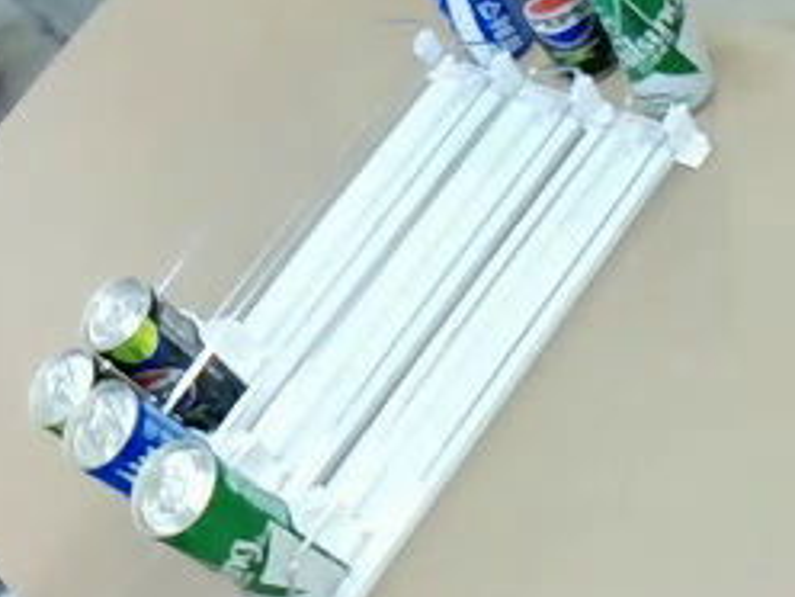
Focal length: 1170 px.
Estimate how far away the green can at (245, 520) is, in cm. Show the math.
Physical size: about 4.6 cm
Endpoints: (212, 565), (266, 493)
Size in the image = sqrt((266 - 212)^2 + (565 - 493)^2) = 90 px
Depth = focal length * physical size / size in the image = 1170 * 4.6 / 90 = 59.8 cm
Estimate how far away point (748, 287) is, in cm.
65.3
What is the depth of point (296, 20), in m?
0.952
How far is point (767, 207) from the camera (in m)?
0.675
